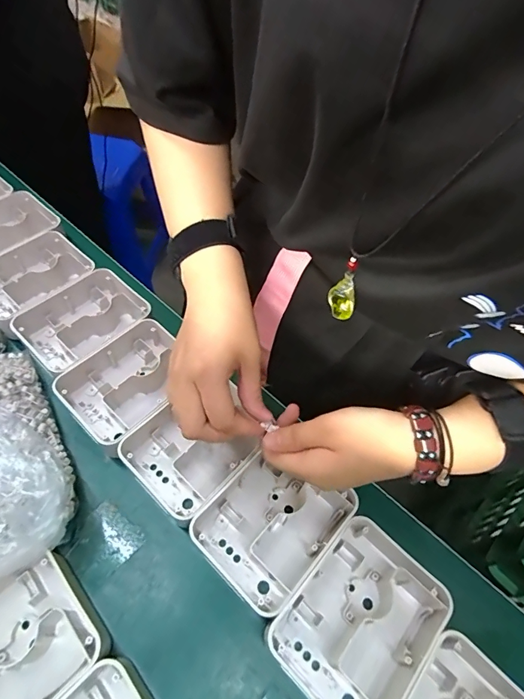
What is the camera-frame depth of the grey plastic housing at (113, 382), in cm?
43.3
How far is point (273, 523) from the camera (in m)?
0.342
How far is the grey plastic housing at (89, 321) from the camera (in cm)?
46.6
